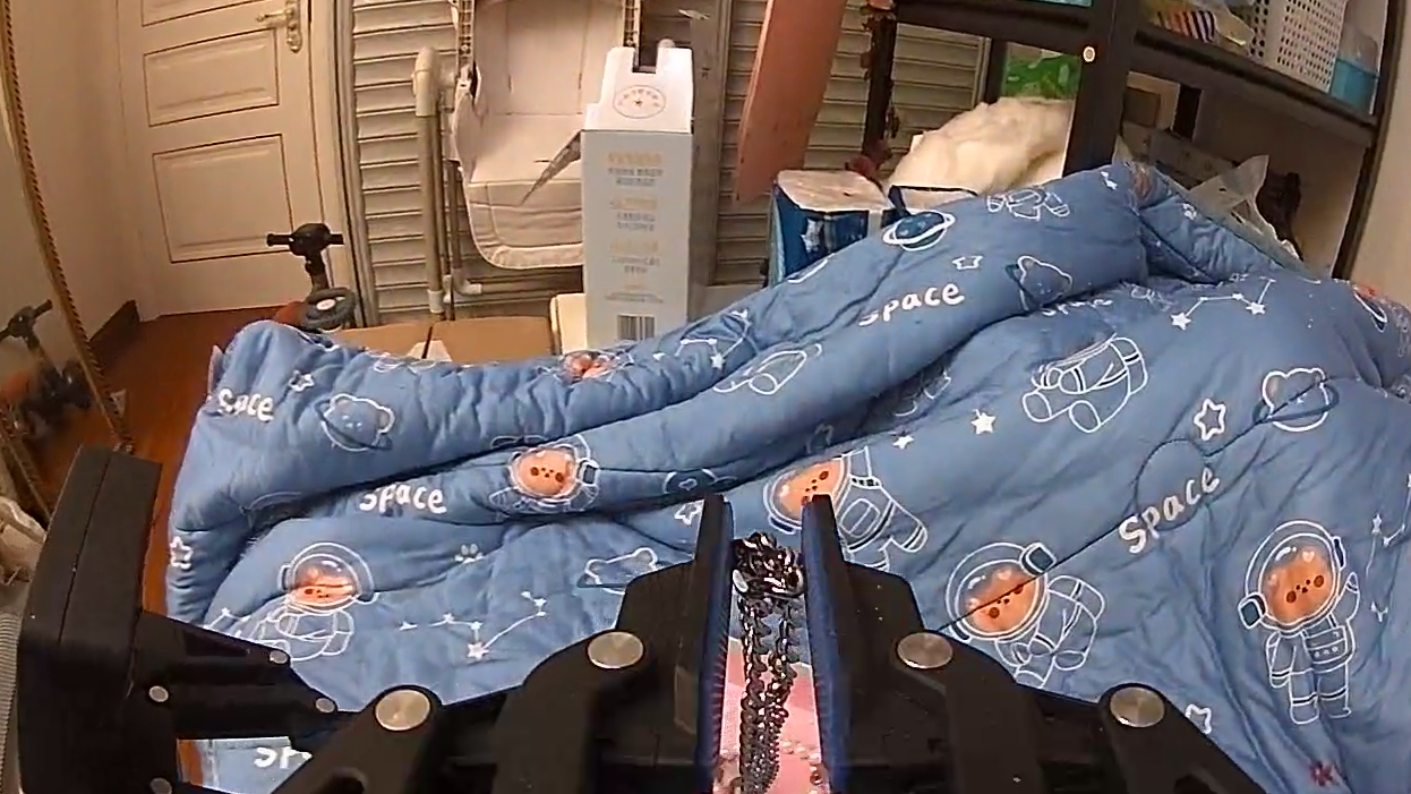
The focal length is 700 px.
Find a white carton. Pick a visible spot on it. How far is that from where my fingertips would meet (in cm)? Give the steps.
Where the fingertips would meet: at (768, 526), depth ≈ 12.9 cm
White carton: at (641, 122), depth ≈ 65.9 cm
Ahead = object depth − fingertip depth = 65.9 − 12.9 = 53.0 cm
Right of the fingertips ≈ -12.0 cm
Down from the fingertips ≈ -24.5 cm
Total distance = √(ahead² + right² + down²) = √(53.0² + (-12.0)² + (-24.5)²) = 59.6 cm
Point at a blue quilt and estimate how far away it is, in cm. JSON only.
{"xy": [1126, 444], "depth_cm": 36.5}
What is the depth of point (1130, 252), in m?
0.558
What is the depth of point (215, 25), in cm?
149.6
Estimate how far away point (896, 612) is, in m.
0.089
